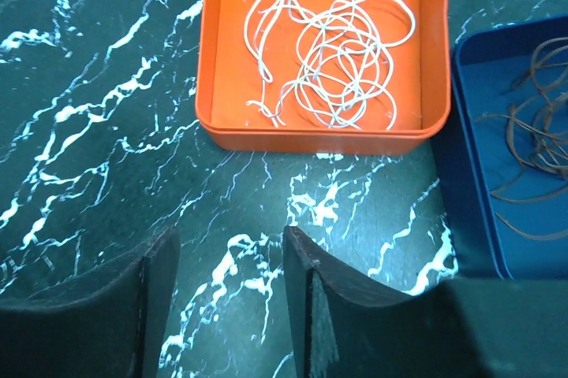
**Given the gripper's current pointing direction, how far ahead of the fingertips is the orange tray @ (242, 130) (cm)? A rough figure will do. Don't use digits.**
Twelve centimetres

